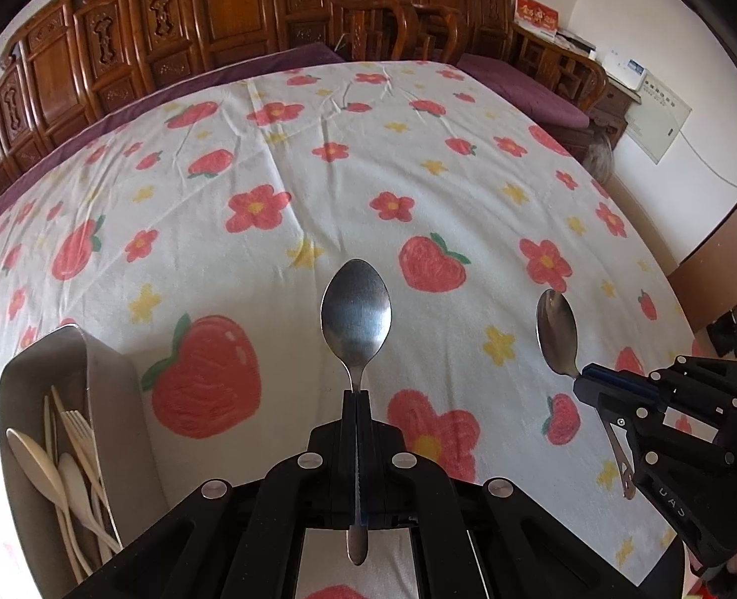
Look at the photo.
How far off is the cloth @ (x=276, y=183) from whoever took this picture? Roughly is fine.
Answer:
About 0.25 m.
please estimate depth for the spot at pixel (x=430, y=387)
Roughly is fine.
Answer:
0.17 m.
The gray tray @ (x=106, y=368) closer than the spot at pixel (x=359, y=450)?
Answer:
no
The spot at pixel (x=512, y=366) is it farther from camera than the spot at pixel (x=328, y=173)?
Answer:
no
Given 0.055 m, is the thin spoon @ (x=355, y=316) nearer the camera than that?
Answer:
no
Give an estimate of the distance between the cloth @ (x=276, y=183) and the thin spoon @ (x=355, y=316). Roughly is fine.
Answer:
Roughly 0.17 m in a straight line.
